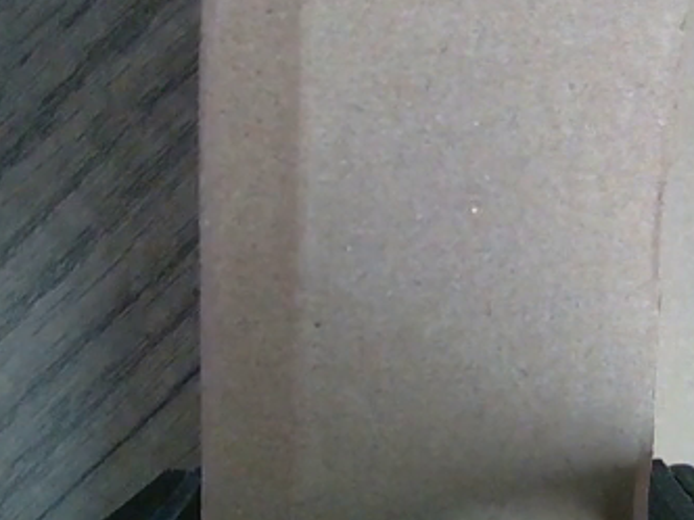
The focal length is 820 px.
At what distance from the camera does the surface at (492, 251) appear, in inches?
approximately 3.0 in
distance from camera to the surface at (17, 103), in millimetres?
approximately 159 mm
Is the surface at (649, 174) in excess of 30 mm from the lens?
yes
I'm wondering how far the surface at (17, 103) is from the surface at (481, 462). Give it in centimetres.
approximately 11.9 cm
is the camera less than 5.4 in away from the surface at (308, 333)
yes
